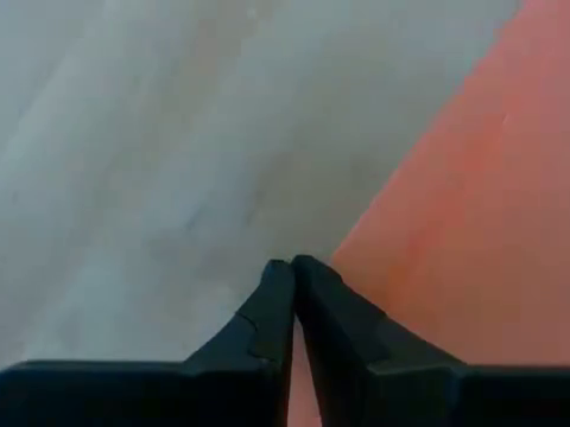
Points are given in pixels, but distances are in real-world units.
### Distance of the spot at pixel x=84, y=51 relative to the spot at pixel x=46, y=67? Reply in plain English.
My estimate is 11 millimetres.

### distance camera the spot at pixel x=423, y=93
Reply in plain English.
The camera is 90 millimetres from the spot at pixel x=423, y=93.

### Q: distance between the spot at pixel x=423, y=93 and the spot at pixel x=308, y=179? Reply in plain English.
32 millimetres

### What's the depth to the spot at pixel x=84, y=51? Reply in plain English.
Roughly 89 millimetres.

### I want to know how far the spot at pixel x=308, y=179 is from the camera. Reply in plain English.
It's 91 millimetres away.

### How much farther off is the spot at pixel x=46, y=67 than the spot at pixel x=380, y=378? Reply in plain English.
That's about 35 millimetres.

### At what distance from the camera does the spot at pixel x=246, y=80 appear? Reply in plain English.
Maybe 88 millimetres.

